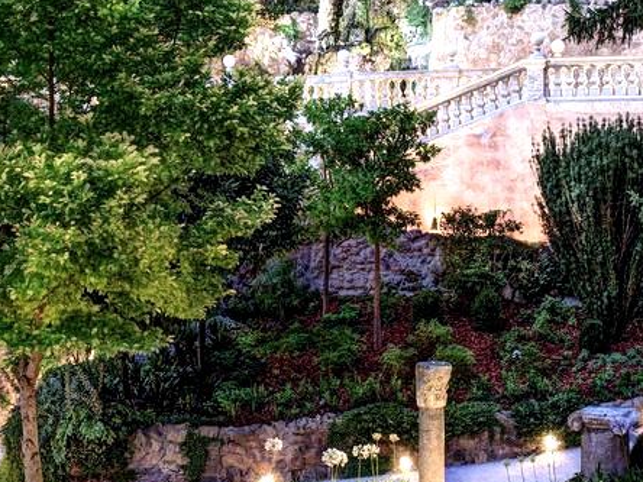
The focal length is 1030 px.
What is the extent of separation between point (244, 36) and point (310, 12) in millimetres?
20692

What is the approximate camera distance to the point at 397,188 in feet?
51.6

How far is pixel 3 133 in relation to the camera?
1097 centimetres

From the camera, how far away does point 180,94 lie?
1062 centimetres

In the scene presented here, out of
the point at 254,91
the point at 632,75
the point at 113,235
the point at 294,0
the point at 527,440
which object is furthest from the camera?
the point at 294,0

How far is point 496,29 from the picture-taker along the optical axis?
2754 centimetres

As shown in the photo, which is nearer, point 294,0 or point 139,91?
point 139,91

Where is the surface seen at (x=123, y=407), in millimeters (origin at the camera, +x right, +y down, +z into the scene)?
(-2605, 2200, 13883)

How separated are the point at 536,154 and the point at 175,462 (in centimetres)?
758

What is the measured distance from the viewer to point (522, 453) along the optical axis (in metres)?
13.6

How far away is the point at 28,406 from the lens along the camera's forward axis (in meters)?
11.2

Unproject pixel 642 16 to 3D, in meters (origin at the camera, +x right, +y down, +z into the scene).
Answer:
(4.18, -2.93, 13.13)

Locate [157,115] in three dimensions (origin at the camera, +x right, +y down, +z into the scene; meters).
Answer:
(-1.69, -1.30, 10.72)

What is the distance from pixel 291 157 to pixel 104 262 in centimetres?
526

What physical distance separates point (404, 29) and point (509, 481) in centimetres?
1839

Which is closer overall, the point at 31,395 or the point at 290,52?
the point at 31,395

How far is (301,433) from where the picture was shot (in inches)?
547

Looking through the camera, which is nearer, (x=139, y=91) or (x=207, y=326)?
(x=139, y=91)

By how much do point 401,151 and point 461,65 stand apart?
40.4ft

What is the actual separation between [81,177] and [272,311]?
9.12m

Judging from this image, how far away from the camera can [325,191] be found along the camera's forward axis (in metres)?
15.7

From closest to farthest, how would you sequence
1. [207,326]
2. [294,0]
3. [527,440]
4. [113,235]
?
[113,235] → [527,440] → [207,326] → [294,0]

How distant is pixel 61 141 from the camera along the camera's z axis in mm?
10496
